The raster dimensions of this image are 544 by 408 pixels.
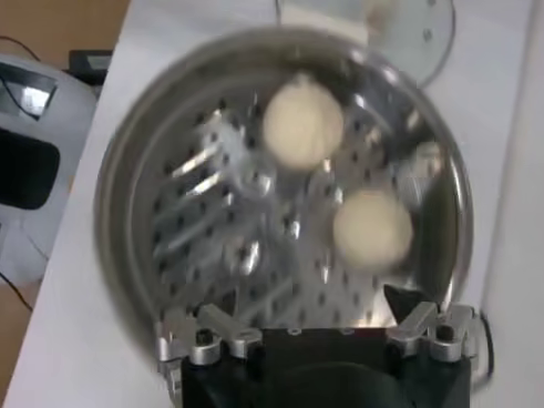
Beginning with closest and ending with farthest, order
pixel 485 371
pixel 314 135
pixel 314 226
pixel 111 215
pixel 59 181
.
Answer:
pixel 111 215 → pixel 314 135 → pixel 314 226 → pixel 485 371 → pixel 59 181

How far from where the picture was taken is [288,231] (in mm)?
348

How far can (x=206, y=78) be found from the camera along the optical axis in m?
0.32

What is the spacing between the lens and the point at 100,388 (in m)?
0.45

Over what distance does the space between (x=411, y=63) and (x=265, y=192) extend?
0.35 m

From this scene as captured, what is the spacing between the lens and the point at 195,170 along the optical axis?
1.125 feet

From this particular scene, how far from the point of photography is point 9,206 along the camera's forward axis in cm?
90.8

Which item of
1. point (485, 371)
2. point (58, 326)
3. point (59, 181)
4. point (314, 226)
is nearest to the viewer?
point (314, 226)

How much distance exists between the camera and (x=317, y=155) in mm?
330

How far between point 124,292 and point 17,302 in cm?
107.7

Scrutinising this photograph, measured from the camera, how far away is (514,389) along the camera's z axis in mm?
501

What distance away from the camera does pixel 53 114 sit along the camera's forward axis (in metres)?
0.97

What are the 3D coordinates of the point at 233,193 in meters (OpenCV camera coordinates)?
(-0.036, -0.010, 0.345)

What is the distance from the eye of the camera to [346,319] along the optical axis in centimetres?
35.2

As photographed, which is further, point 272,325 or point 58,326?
point 58,326

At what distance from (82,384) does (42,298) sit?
11.4cm

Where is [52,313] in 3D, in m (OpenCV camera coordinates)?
(-0.265, 0.132, 0.454)

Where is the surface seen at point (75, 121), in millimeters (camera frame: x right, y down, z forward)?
(-500, -211, 967)

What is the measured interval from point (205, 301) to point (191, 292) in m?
0.01

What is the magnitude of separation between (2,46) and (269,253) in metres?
1.29

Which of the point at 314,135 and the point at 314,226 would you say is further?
the point at 314,226

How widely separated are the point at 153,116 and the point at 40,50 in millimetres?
1160

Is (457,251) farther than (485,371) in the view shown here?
No
